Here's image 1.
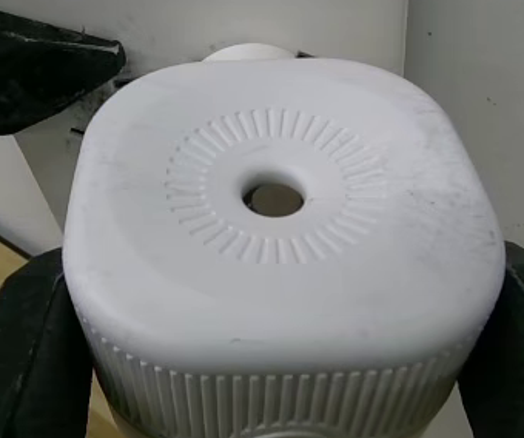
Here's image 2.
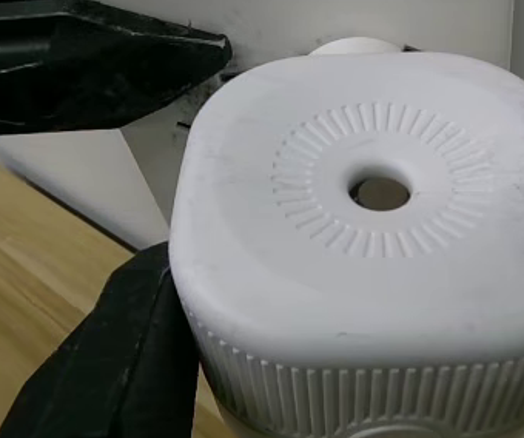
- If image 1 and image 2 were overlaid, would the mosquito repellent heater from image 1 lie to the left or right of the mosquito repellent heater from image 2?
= left
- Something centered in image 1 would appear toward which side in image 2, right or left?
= right
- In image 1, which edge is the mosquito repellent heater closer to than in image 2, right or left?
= left
